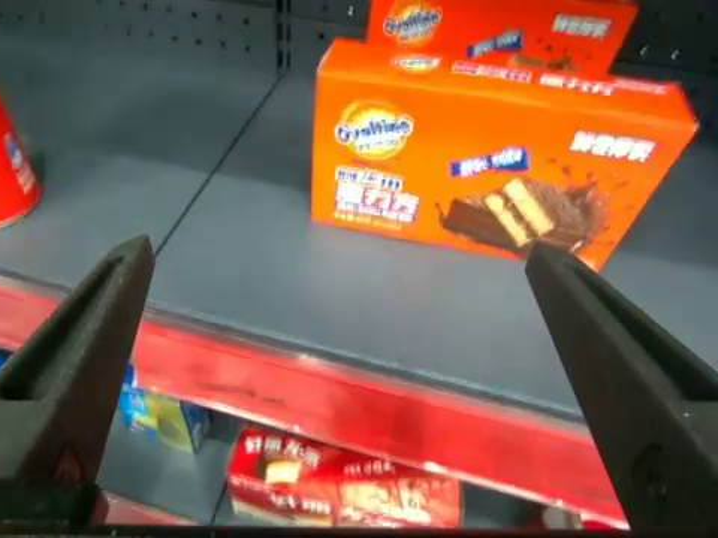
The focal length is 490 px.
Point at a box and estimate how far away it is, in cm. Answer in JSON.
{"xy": [500, 150], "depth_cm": 24.6}
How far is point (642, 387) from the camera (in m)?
0.081
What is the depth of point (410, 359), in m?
0.247
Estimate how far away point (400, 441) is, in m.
0.247
